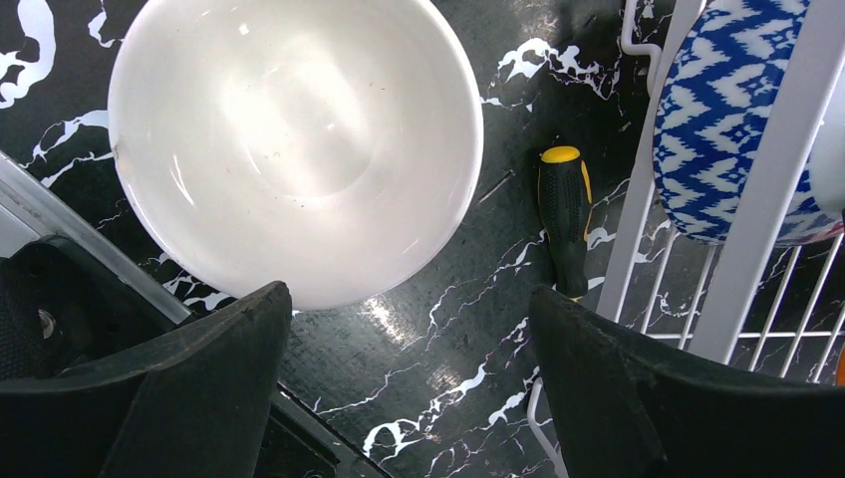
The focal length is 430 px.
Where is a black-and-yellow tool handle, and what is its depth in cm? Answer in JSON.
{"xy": [565, 224], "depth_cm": 21.4}
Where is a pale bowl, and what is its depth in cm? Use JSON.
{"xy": [293, 139], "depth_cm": 18.7}
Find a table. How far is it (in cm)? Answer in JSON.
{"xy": [448, 389], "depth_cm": 25.8}
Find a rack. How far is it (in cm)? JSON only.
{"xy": [647, 190], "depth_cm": 18.0}
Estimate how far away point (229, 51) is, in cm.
15.7
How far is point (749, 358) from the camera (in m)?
0.302
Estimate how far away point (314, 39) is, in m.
0.170
